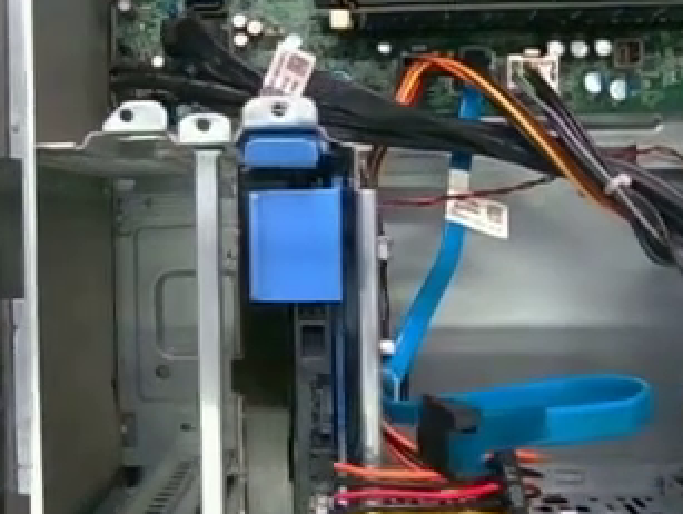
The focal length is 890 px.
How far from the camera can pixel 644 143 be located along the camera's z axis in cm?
35.4

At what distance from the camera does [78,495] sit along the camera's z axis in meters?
0.284

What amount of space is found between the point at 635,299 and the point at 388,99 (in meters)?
0.154

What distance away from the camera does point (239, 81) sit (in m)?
0.286

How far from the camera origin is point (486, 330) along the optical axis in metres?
0.369

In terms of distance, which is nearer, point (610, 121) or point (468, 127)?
point (468, 127)

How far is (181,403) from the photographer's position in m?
0.365

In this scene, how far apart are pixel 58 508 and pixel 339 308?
0.111 metres

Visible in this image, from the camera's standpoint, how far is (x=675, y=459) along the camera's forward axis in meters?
0.369

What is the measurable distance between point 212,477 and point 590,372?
0.671 ft

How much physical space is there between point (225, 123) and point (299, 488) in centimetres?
8.9

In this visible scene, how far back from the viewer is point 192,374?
0.364m

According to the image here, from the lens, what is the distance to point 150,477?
32.8cm

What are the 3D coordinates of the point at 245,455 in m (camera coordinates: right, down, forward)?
(-0.023, 0.048, 0.216)

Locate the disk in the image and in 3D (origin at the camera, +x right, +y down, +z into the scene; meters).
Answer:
(290, 350), at (-0.013, 0.022, 0.214)

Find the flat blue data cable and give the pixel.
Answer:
[541,408]

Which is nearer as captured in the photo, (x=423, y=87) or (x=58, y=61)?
(x=58, y=61)

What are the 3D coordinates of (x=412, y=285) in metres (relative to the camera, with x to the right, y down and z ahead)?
(0.029, 0.012, 0.367)

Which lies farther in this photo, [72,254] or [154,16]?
[154,16]

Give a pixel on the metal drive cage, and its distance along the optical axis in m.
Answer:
(219, 377), 0.212 m
